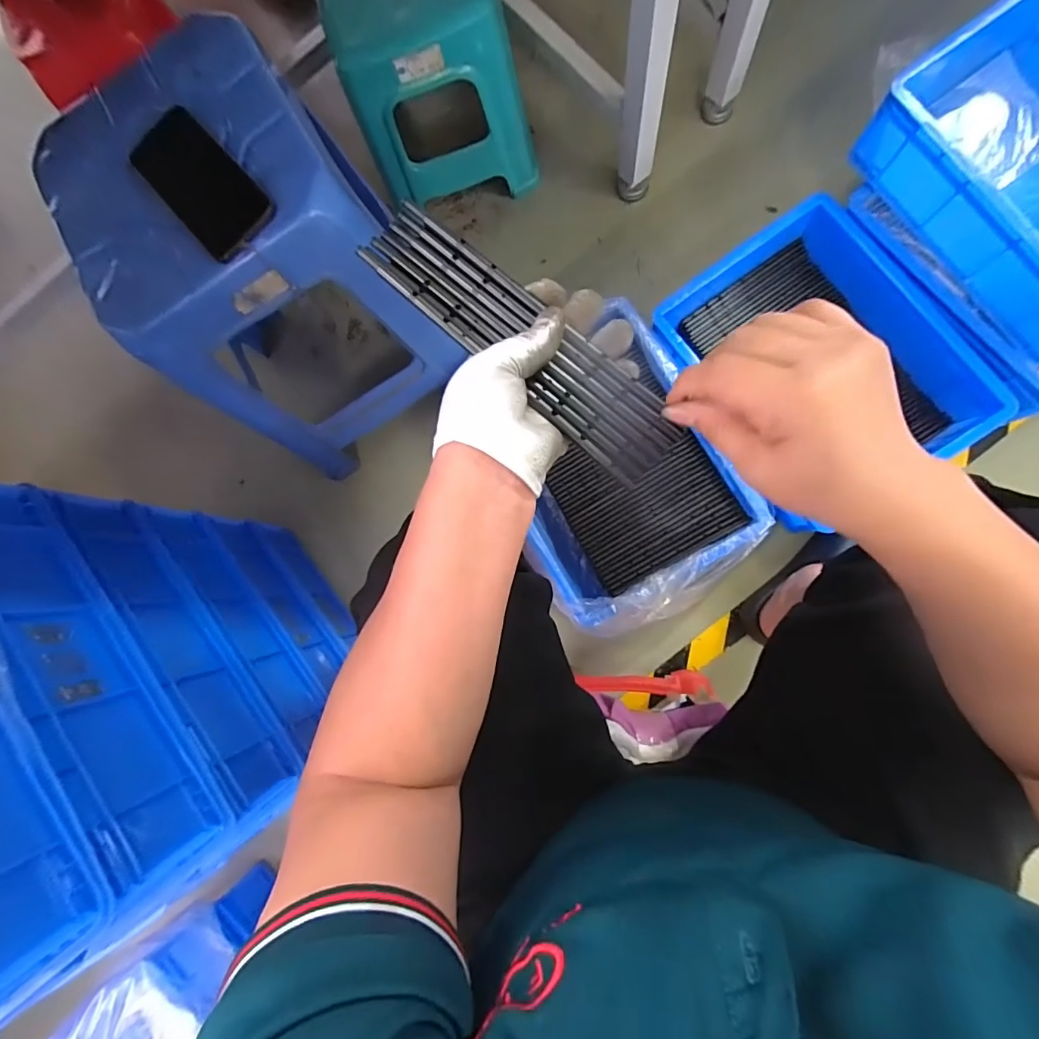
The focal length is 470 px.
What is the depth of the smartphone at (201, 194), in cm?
44.0
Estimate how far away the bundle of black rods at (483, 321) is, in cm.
29.8
